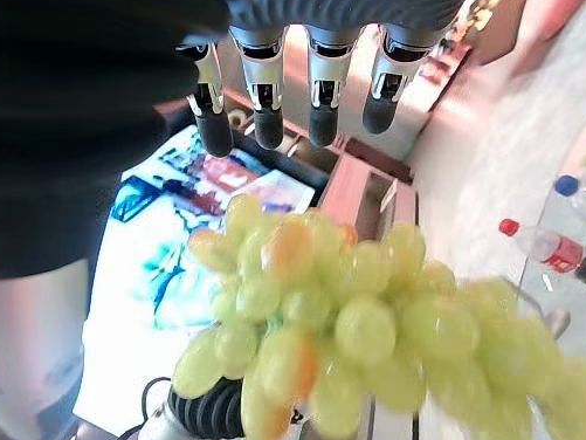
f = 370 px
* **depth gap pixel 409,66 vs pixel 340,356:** 2.4 centimetres
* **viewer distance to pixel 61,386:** 8.7 centimetres
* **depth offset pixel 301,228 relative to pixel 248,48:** -2.0 centimetres
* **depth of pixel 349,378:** 10.7 centimetres
